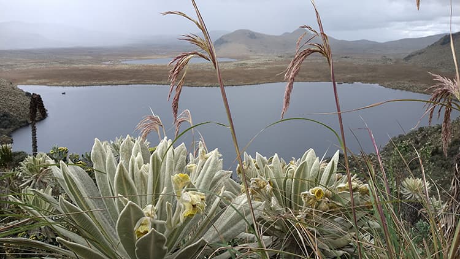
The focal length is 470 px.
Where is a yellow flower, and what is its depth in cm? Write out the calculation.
Position in the image: (192, 204)
Edge pixels: (180, 221), (200, 192)
Size in pixels = sqrt((200 - 180)^2 + (221 - 192)^2) = 35 px
Real size ≈ 11.0 cm
Distance = focal length * real size / size in pixels = 470 * 11.0 / 35 = 147.7 cm
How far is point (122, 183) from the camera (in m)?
1.634
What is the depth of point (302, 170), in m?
1.944
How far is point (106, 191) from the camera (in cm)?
177.7
